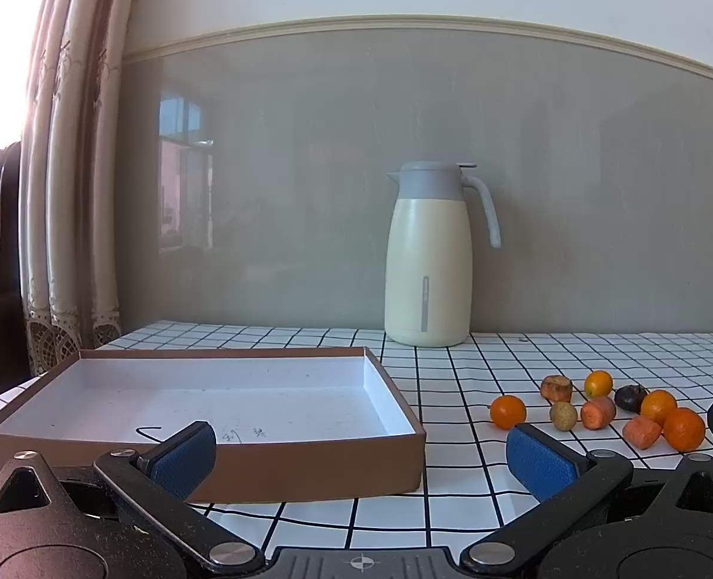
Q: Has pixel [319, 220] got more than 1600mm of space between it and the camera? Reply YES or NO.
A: NO
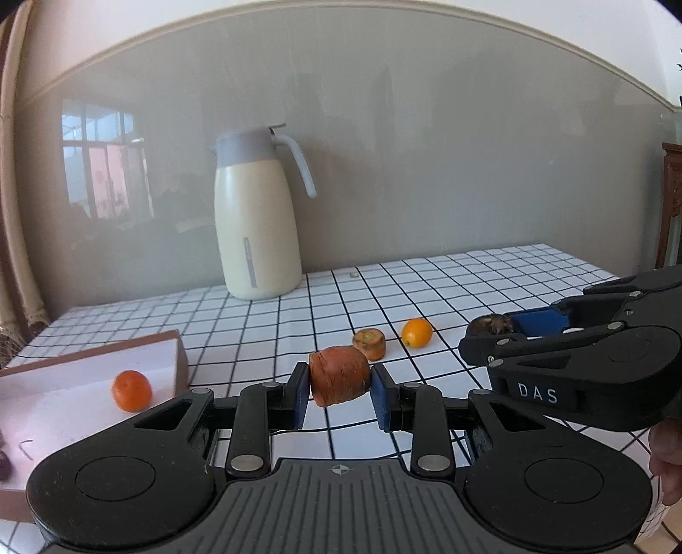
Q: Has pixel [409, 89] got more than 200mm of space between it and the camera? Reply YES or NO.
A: YES
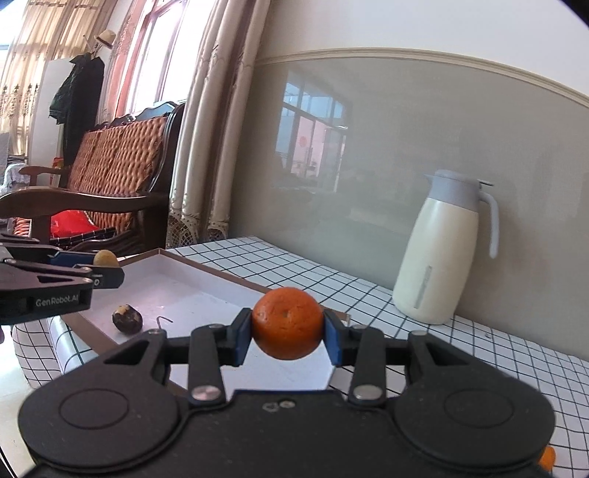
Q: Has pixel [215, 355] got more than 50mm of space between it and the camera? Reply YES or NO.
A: YES
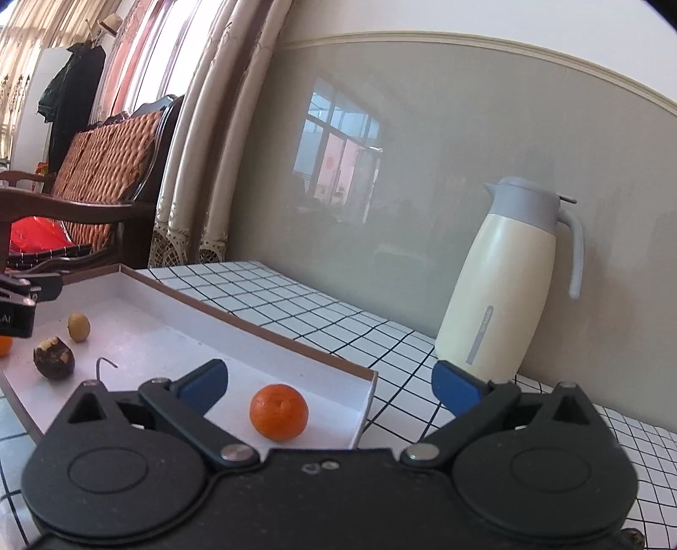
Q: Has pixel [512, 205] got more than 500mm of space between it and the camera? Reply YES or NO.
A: NO
